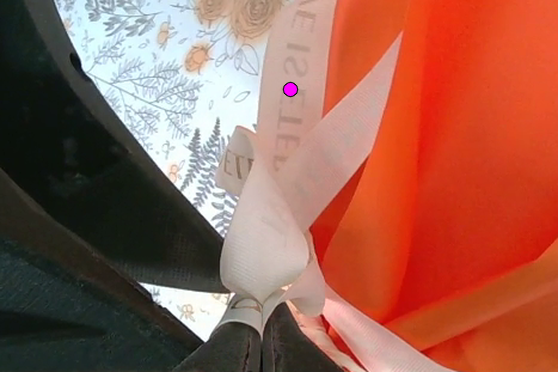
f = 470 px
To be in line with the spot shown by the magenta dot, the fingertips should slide 0.009 m to the right.
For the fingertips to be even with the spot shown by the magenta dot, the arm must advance 0.079 m.
